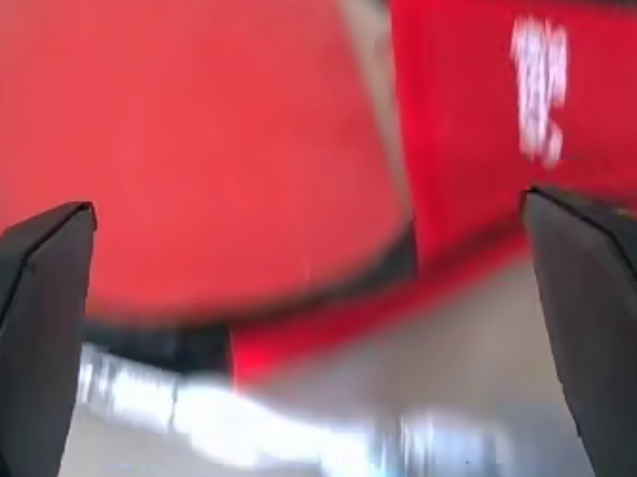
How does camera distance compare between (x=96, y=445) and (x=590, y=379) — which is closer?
(x=590, y=379)

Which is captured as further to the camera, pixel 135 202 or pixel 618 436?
pixel 135 202

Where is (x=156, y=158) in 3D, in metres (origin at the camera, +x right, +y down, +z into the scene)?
(-0.051, -0.025, 0.232)

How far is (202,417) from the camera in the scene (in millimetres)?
196

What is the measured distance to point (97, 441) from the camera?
0.615 feet

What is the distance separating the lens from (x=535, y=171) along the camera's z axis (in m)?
0.232

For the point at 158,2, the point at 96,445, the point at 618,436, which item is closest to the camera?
the point at 618,436

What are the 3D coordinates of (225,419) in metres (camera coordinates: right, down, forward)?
(-0.025, 0.047, 0.197)

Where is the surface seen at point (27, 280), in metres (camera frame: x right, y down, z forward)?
(-0.037, 0.005, 0.092)

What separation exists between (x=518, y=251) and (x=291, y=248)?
0.067m

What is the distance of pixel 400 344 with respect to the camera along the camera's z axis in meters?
0.214

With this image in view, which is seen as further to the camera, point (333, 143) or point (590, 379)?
point (333, 143)

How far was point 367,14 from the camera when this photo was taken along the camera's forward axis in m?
0.272

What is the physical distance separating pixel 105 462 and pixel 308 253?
8.0 centimetres

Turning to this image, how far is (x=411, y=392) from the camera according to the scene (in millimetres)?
208

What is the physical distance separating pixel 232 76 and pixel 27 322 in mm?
170

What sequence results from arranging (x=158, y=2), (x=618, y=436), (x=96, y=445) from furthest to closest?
(x=158, y=2) → (x=96, y=445) → (x=618, y=436)

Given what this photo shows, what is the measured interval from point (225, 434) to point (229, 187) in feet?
0.245

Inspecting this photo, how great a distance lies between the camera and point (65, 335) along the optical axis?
0.344 feet

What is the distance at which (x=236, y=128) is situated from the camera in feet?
0.784

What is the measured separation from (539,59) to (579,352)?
0.518ft

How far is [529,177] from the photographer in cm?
23.1

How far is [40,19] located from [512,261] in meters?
0.176
